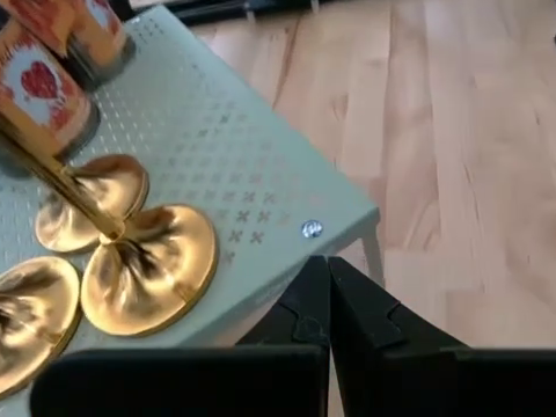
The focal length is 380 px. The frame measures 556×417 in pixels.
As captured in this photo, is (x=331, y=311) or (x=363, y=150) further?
(x=363, y=150)

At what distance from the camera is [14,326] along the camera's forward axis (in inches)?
6.48

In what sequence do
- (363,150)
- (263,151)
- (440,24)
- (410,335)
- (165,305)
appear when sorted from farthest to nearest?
1. (440,24)
2. (363,150)
3. (263,151)
4. (165,305)
5. (410,335)

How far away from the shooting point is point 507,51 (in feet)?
1.371

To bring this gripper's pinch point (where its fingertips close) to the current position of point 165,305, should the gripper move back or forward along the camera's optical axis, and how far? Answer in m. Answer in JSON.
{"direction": "forward", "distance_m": 0.046}

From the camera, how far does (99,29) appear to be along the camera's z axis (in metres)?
0.282

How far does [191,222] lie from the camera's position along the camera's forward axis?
0.577 feet

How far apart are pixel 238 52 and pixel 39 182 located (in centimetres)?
40.2

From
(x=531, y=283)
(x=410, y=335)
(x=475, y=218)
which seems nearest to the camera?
(x=410, y=335)

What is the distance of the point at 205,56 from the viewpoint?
0.280m

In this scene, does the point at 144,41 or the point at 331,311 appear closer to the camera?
the point at 331,311

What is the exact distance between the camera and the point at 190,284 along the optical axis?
0.519 feet

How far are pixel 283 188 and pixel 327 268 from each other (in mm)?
92

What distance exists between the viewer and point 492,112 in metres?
0.372

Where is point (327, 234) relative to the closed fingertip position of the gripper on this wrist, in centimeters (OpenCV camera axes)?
(0.7, -0.9, 5.3)

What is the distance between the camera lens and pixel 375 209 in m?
0.163

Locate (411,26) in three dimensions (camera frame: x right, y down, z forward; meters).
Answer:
(0.179, -0.244, 0.494)

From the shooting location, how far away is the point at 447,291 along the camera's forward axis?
0.284 metres

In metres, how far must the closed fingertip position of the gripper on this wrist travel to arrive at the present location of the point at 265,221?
0.070

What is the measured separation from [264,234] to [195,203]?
0.046 m

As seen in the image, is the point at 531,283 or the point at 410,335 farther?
the point at 531,283

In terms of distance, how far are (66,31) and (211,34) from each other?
40.9 centimetres

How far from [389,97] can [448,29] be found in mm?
142

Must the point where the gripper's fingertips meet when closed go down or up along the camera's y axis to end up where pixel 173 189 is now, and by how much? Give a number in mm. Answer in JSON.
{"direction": "up", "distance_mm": 31}

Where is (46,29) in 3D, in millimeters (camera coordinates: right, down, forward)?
(-144, -112, 239)

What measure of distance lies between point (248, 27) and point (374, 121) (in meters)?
0.317

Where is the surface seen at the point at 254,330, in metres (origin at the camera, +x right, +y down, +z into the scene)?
(-0.004, 0.021, 0.065)
